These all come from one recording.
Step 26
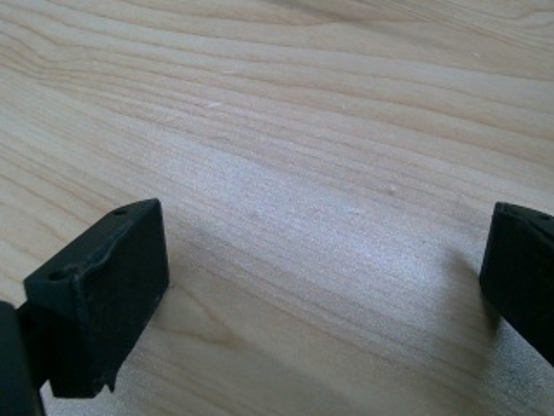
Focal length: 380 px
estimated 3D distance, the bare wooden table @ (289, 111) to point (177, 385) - 8.6 cm
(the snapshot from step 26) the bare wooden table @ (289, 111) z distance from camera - 12.5 cm
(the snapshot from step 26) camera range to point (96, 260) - 6.4 cm
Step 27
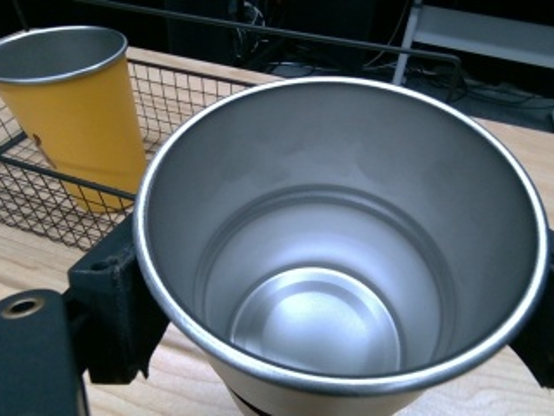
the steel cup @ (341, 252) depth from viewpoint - 11.9 cm
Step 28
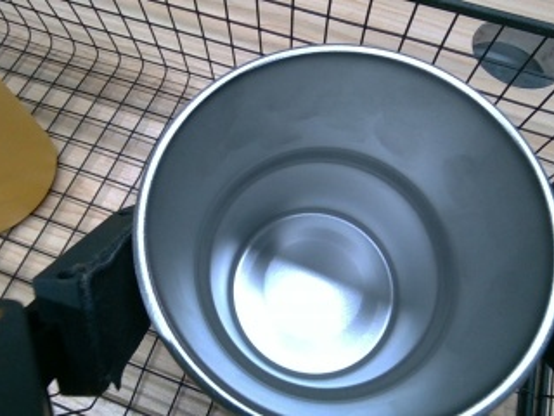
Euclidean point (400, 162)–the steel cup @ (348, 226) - 4.3 cm
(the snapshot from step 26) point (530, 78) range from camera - 12.8 cm
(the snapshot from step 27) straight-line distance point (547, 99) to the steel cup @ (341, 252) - 209.3 cm
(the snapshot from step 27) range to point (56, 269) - 25.8 cm
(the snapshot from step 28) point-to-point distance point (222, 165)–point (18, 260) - 11.2 cm
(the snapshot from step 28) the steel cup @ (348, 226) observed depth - 14.4 cm
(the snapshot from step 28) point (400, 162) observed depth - 10.7 cm
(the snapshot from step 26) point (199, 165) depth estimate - 11.6 cm
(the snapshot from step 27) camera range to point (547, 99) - 170.9 cm
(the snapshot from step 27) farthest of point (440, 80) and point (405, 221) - point (440, 80)
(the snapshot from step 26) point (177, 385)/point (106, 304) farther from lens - point (177, 385)
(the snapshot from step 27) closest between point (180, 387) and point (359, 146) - point (359, 146)
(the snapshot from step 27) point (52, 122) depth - 22.9 cm
